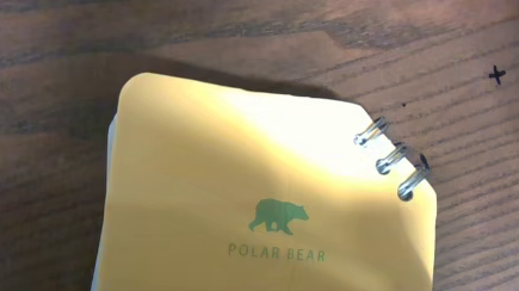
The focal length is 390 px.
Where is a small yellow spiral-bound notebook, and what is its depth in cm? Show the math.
Location: (267, 252)
Endpoints: (101, 241), (432, 257)
Span in the image = √((432 − 101)² + (257 − 241)²) = 331 px
Actual span ≈ 8.0 cm
Distance from the camera = focal length × actual span ÷ span in the image = 390 × 8.0 ÷ 331 = 9.4 cm
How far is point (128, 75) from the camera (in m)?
0.11
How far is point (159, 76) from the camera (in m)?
0.09
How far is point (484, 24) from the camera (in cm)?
12.2
